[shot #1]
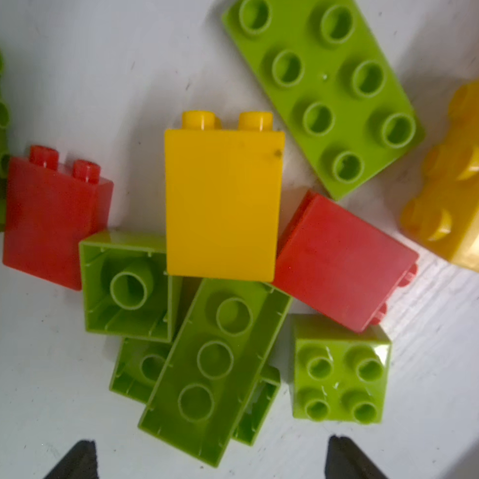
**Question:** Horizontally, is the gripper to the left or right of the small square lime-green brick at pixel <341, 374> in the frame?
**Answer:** left

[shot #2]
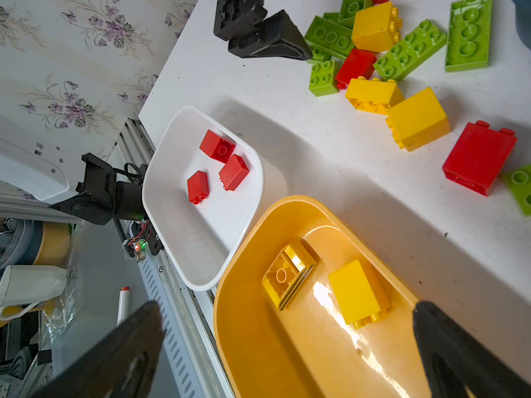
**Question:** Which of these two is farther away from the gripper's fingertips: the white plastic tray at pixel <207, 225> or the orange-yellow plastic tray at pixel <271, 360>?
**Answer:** the white plastic tray

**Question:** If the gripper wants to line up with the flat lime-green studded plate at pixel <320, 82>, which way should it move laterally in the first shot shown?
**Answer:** right

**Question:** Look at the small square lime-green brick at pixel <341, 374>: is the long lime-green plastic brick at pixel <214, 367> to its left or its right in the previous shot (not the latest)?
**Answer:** left

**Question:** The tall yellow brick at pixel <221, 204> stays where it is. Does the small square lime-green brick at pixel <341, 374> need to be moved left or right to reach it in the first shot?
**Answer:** left

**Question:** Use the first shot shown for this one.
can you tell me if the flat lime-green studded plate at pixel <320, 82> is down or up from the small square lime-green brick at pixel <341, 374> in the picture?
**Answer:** up

